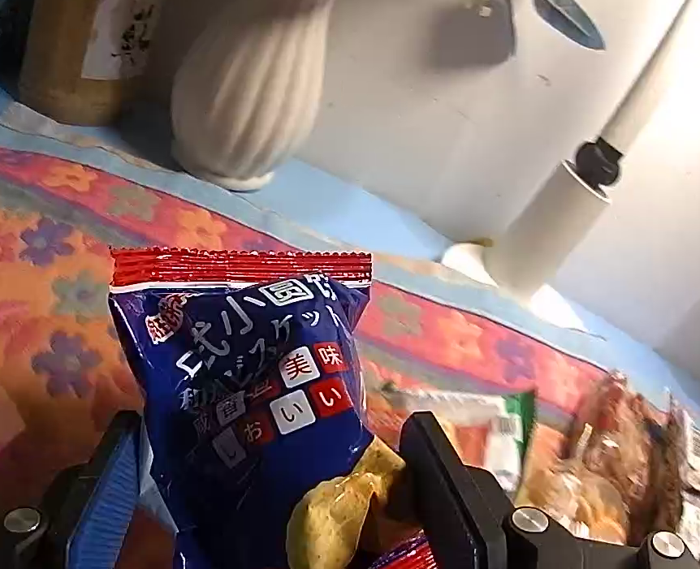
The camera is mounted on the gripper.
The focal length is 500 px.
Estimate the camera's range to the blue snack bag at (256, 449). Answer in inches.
3.6 inches.
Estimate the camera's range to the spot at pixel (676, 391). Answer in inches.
17.2 inches.
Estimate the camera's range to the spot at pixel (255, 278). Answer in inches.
4.8 inches.
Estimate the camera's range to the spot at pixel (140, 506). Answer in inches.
5.3 inches.
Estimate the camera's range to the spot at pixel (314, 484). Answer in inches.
3.4 inches.
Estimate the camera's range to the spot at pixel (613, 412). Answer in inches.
9.5 inches.
